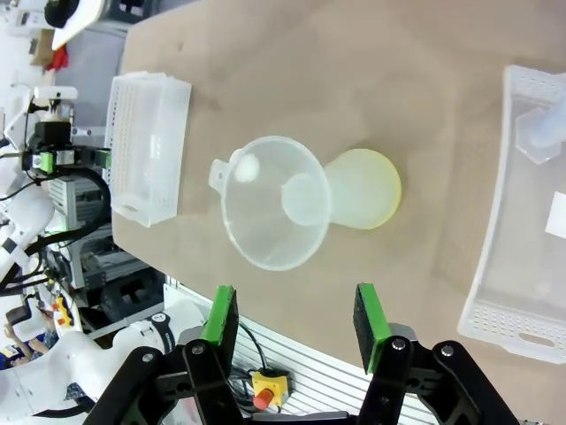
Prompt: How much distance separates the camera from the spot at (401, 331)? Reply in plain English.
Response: The spot at (401, 331) sits 10.6 cm from the camera.

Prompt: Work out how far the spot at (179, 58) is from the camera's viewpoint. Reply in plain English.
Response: In this image, the depth of the spot at (179, 58) is roughly 56.9 cm.

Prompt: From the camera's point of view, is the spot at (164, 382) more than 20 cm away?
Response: no

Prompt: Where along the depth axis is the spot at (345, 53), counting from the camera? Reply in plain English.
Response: The distance from the camera to the spot at (345, 53) is 39.8 cm.

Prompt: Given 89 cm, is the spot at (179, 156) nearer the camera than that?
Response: yes

